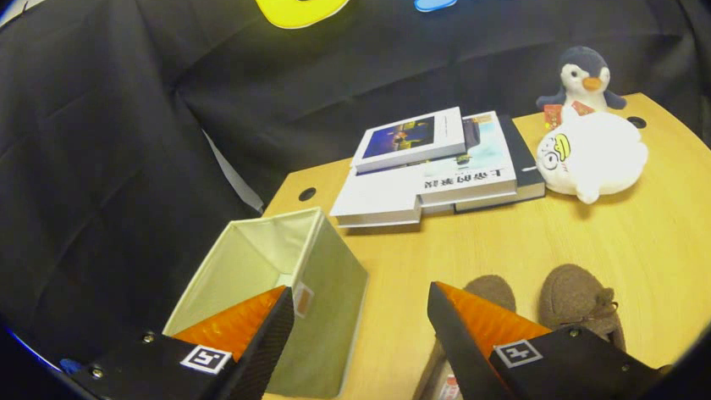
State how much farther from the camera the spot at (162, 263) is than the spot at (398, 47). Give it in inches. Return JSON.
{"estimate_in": 6.9}
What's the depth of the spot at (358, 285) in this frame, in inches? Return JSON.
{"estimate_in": 15.7}
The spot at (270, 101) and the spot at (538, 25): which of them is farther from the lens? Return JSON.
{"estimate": "spot at (270, 101)"}
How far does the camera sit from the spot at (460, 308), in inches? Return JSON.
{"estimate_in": 4.4}
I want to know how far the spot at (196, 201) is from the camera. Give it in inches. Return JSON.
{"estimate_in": 36.8}
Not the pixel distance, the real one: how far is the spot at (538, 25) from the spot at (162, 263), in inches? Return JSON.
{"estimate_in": 56.9}
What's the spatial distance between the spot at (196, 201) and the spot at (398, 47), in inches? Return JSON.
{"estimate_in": 35.9}
